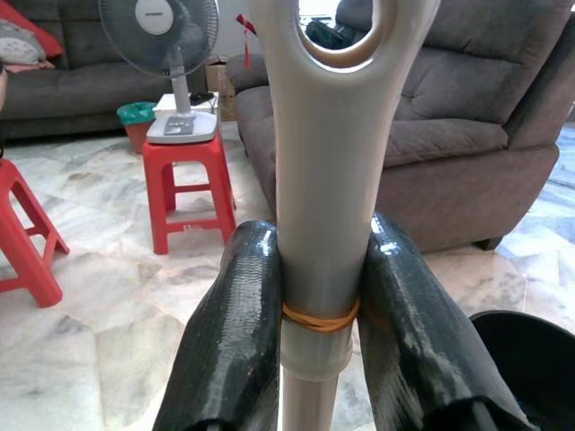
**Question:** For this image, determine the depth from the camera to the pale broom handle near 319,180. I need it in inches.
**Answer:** about 2.6 inches

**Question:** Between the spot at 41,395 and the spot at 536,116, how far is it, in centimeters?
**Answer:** about 150.4 centimeters

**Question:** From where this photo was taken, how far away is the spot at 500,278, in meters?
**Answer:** about 1.231 meters

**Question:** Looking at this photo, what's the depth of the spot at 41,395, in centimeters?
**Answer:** about 91.9 centimeters

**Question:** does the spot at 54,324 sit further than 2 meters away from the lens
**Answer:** no

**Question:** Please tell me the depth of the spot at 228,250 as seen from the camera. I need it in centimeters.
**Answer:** about 8.0 centimeters

